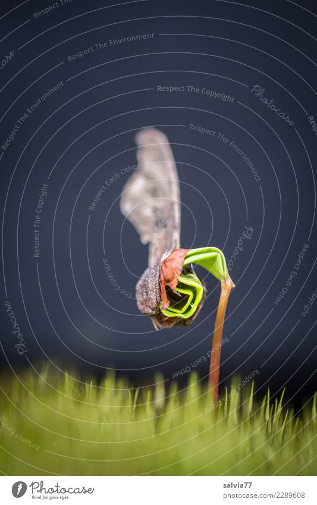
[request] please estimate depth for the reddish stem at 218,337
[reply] 14cm
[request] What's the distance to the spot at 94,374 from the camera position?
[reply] 17cm
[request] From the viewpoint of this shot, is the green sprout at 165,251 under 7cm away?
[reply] no
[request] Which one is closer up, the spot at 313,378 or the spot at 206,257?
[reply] the spot at 206,257
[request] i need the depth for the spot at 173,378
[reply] 17cm
